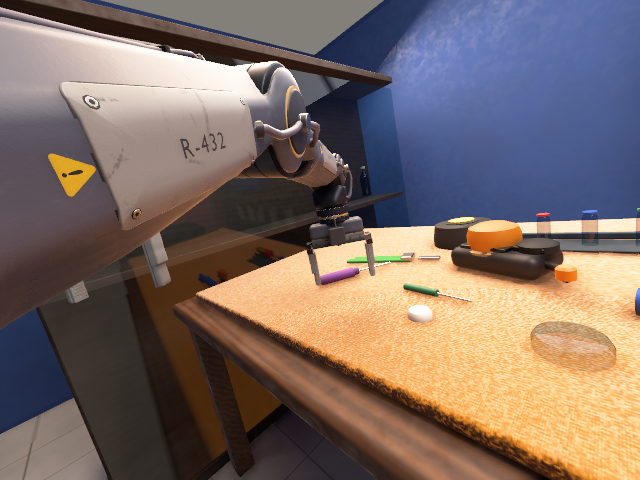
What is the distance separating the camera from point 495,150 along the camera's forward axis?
187.4cm

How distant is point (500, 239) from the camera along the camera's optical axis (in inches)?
22.75

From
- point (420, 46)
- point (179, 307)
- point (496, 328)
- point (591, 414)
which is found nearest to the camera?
point (591, 414)

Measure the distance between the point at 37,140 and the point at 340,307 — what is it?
22.54 inches

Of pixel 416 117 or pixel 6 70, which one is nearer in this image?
pixel 6 70

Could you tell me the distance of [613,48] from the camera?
1.39 metres

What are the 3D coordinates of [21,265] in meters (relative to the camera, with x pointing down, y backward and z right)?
(0.006, -0.066, -0.074)

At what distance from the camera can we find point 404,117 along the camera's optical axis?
2271 mm

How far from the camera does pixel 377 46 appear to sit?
2273mm

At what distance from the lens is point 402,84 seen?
2.21 meters

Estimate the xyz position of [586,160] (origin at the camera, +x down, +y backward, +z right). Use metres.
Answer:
(-0.471, -1.569, 1.580)

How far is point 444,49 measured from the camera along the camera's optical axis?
193.0 cm

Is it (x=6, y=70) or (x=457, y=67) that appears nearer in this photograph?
(x=6, y=70)

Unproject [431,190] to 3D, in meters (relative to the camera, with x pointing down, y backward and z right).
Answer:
(-0.425, -2.273, 0.958)

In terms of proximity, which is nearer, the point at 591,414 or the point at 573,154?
the point at 591,414

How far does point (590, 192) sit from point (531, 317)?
5.858 ft

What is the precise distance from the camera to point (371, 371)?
1.242 feet

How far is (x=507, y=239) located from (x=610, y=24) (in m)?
1.76

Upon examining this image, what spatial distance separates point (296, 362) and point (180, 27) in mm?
1211

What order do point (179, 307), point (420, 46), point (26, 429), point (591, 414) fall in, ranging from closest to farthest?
point (591, 414) < point (179, 307) < point (26, 429) < point (420, 46)

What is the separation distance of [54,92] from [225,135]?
73mm

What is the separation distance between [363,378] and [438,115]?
2.24 metres

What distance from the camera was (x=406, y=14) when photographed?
2047mm
